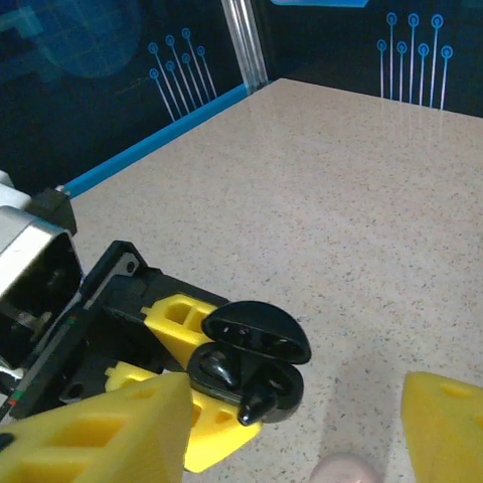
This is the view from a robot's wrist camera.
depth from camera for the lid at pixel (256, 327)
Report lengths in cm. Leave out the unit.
15.6
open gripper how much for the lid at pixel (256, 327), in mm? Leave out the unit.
23
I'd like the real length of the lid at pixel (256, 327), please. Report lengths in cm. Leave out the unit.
4.1
